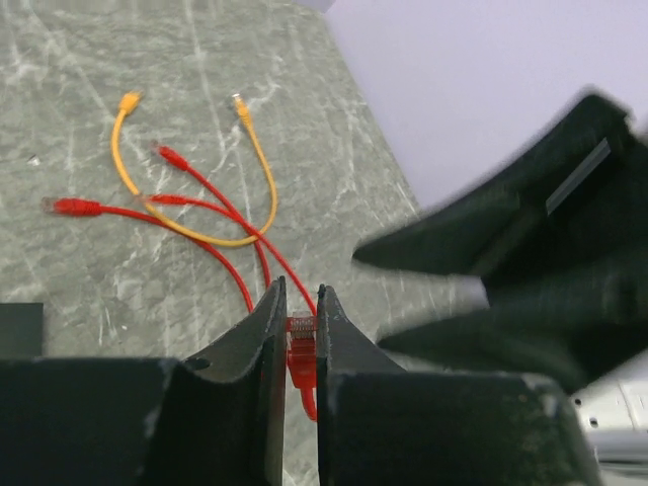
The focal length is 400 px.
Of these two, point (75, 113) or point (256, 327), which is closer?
point (256, 327)

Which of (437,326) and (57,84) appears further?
(57,84)

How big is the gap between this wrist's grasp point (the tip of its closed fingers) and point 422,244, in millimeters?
62

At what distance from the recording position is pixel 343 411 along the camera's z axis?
0.103 ft

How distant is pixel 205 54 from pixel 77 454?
577mm

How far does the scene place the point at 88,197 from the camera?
1.141 feet

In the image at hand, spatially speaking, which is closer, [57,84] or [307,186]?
[57,84]

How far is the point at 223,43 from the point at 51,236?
37.4 centimetres

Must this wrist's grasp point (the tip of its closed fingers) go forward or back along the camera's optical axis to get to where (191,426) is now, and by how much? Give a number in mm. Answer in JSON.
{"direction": "back", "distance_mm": 115}

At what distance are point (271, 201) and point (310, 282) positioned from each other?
0.11 m

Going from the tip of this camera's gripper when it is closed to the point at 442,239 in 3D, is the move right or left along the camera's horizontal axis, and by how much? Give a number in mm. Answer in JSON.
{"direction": "right", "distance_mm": 60}

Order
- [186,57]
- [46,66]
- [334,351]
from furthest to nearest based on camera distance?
[186,57] > [46,66] > [334,351]

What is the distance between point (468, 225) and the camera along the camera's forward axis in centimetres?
17.5

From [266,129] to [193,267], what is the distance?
24.6 cm

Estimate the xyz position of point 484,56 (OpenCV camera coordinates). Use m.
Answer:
(0.272, -0.318, 0.660)

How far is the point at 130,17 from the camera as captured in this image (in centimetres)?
45.7

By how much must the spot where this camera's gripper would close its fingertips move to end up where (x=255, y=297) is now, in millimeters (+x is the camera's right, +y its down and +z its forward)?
(-67, 38, 281)

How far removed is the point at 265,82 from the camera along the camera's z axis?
1.927ft

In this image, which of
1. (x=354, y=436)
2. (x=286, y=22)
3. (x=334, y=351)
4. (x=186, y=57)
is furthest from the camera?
(x=286, y=22)

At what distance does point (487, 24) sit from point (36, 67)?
63.9 centimetres

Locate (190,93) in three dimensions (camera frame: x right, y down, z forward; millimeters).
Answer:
(-160, -184, 478)

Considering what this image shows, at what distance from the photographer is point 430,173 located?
0.76 m

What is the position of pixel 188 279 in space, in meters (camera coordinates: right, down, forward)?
(-0.130, 0.033, 0.383)

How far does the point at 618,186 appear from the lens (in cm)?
15.7

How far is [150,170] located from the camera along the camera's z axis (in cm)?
40.0

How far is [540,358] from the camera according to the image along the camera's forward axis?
0.508 feet

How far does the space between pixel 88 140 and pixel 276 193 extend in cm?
21.9
